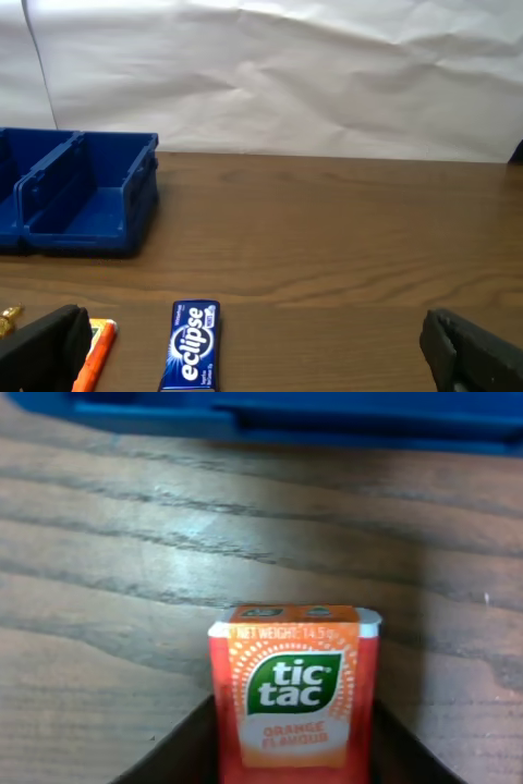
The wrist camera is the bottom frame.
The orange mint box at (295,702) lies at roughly 0.076 m from the camera.
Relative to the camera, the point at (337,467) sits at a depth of 0.086 m.
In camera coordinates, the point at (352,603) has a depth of 0.092 m.
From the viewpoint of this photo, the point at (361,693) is 0.075 m away.
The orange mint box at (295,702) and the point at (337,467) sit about 0.057 m from each other.
